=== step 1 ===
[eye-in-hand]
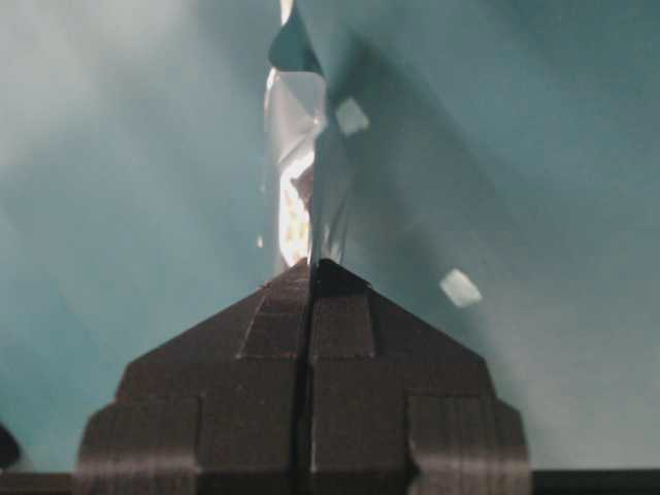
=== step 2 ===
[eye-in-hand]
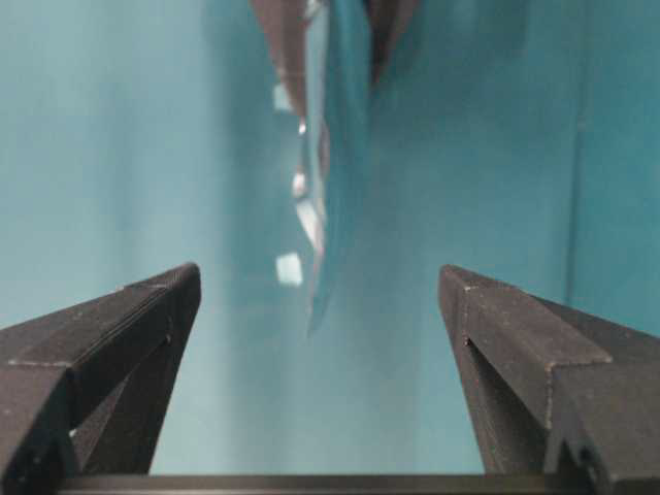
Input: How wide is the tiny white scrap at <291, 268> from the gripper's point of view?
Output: Approximately 1.4 centimetres.
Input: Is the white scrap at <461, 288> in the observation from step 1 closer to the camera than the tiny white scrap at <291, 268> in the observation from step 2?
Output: Yep.
